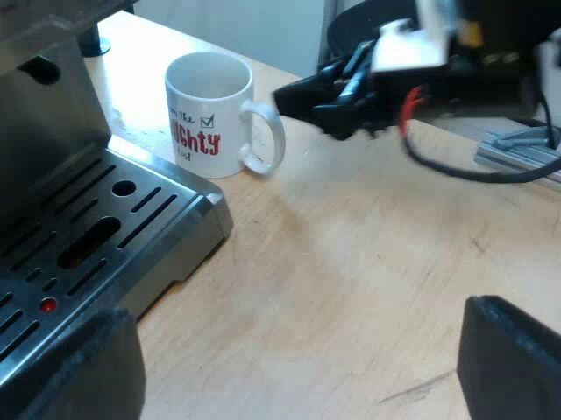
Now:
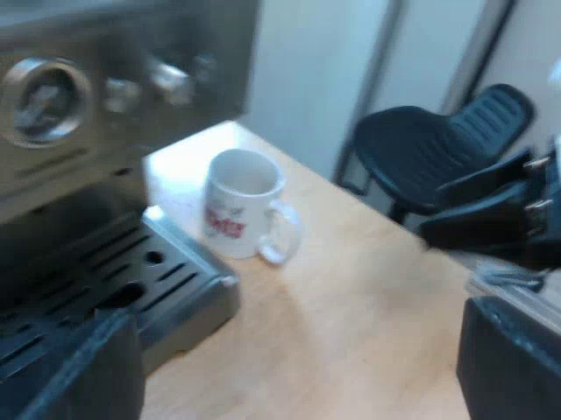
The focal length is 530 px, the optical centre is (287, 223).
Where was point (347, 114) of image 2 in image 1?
[317, 16]
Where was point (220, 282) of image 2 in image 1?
[205, 199]
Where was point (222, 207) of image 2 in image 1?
[191, 120]
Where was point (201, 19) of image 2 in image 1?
out of view
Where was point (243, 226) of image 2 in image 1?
[219, 137]
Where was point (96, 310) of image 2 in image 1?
[70, 254]
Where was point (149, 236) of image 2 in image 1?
[115, 165]
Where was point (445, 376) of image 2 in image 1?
[470, 254]
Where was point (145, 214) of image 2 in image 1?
[108, 144]
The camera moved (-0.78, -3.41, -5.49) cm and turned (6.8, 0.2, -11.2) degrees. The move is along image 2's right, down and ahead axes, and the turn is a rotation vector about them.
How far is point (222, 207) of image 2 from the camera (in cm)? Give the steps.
Same point in image 1: (191, 120)
Lens distortion: small
With the camera's turn undone = (191, 120) rotated by (-6.8, -0.2, 11.2) degrees = (206, 167)
Parallax in y = 167 − 207 = -40 px
Pixels from centre = 167 − 223 = -56 px
Depth = (focal length × move down − pixels from centre × move ahead) ÷ parallax = (530 × (-3.41) − (-56) × (-5.49)) ÷ (-40) = (-1807.3 − 307.44) ÷ (-40) = -2114.74 ÷ (-40) = 52.9 cm
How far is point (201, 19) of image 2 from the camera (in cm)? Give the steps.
Same point in image 1: out of view, so can't triangulate
Depth ≈ 29.6 cm
